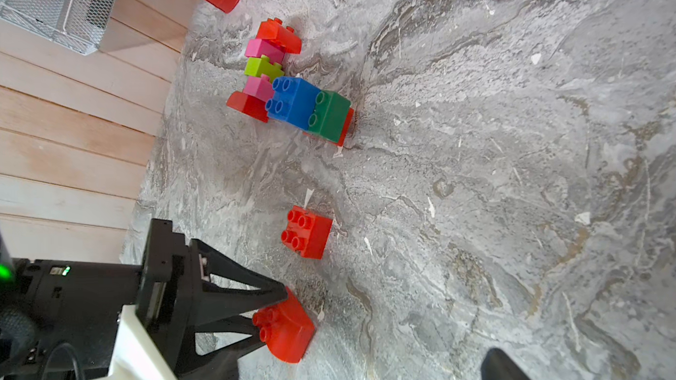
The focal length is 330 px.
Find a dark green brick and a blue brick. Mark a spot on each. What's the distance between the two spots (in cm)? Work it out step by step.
Dark green brick: pixel (327, 121), depth ≈ 24.9 cm
Blue brick: pixel (291, 105), depth ≈ 24.6 cm
Difference across the image ≈ 2.9 cm
Depth difference = 24.9 - 24.6 = 0.3 cm
Distance = √(difference across the image² + depth difference²) = √(2.9² + 0.3²) = 2.9 cm
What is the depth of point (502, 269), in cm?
17.5
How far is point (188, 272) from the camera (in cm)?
21.1
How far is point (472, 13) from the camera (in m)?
0.22
